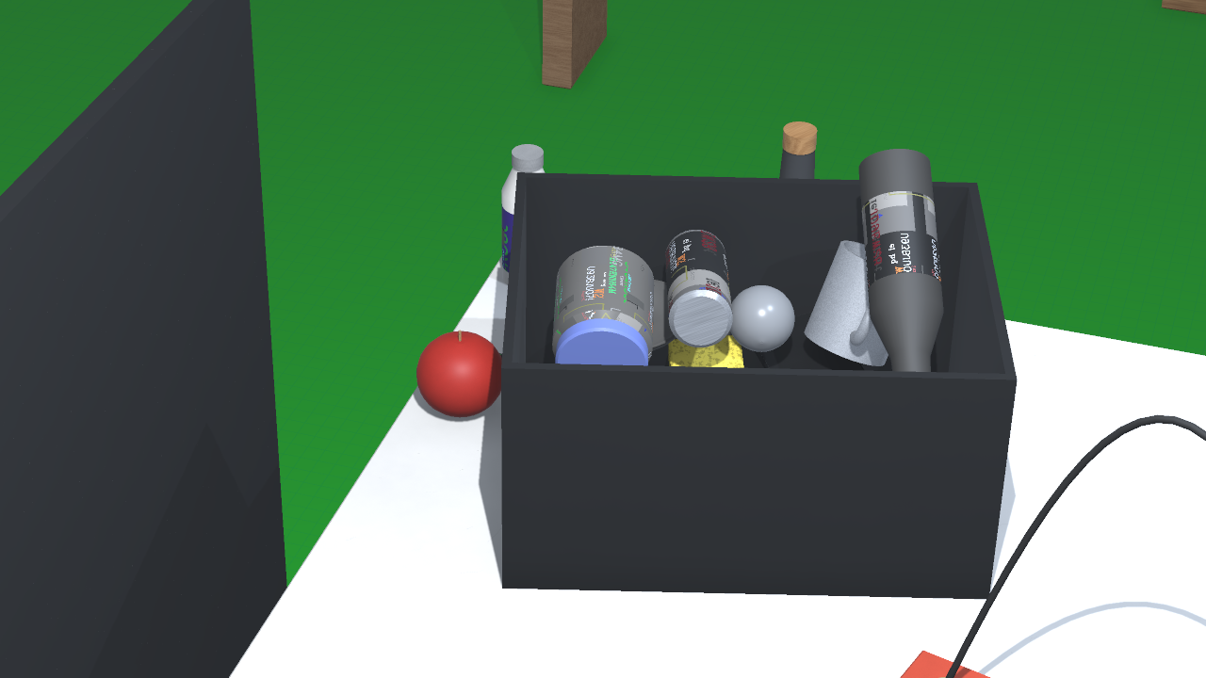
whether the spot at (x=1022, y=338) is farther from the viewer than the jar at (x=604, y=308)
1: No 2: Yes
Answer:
2
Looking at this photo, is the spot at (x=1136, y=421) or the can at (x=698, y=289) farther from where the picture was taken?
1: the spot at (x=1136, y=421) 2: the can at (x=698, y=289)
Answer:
2
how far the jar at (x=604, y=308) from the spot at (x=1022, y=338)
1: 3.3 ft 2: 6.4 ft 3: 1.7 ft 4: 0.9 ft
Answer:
3
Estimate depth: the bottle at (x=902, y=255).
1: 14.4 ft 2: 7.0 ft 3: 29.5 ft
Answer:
2
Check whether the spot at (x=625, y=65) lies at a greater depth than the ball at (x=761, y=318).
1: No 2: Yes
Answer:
2
